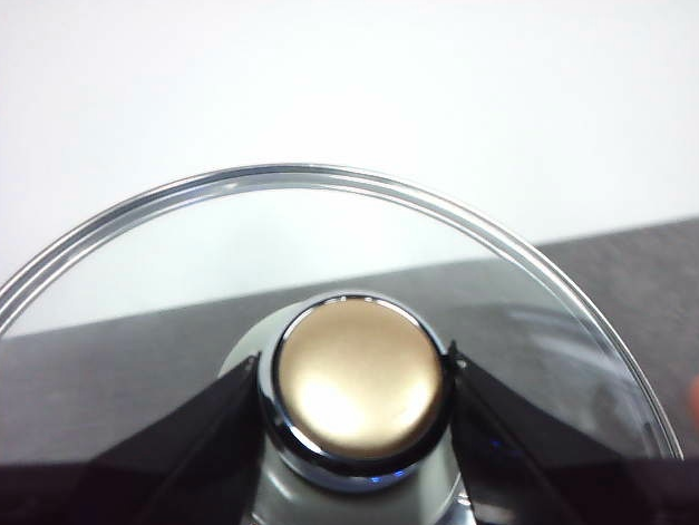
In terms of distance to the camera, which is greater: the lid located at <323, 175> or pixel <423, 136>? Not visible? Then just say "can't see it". pixel <423, 136>
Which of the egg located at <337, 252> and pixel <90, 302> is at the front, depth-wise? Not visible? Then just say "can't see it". can't see it
